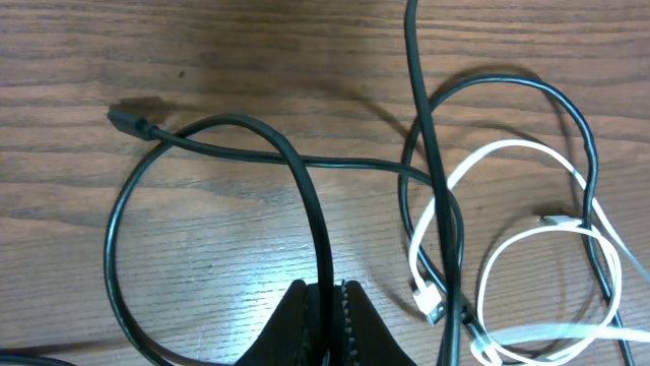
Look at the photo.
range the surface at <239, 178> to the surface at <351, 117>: 6.9 centimeters
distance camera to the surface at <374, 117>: 18.3 centimeters
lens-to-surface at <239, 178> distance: 17.2 centimeters
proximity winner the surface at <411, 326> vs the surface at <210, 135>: the surface at <210, 135>
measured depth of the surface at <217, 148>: 16.8 centimeters
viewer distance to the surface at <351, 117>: 18.0 centimeters
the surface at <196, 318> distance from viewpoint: 17.5 centimeters
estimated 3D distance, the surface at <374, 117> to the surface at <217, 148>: 8.5 centimeters
